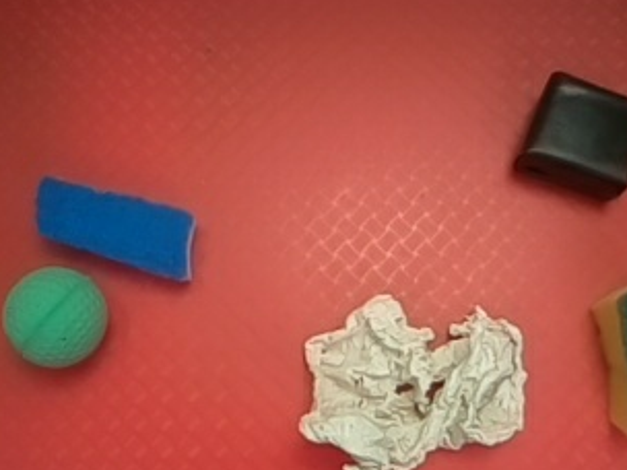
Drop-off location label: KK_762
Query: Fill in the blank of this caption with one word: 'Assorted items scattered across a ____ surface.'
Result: Red
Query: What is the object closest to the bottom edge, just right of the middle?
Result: a crumpled piece of paper
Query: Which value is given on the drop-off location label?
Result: The drop-off location label gives the value KK_762.
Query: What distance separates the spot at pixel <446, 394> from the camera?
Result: 26.7 cm
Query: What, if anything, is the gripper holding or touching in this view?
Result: No gripper is visible in the picture, and nothing is seen being held.
